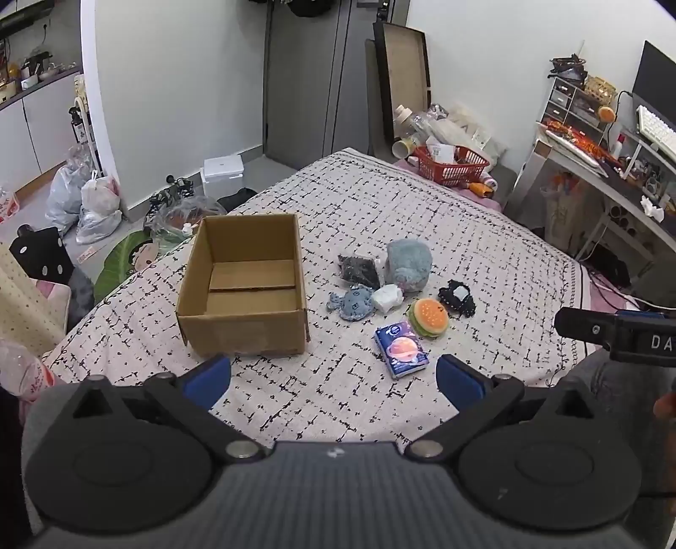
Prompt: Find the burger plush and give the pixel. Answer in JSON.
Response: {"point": [428, 317]}

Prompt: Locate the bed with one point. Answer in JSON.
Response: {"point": [423, 220]}

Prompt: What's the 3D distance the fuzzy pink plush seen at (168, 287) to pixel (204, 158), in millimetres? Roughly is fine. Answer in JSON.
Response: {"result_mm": null}

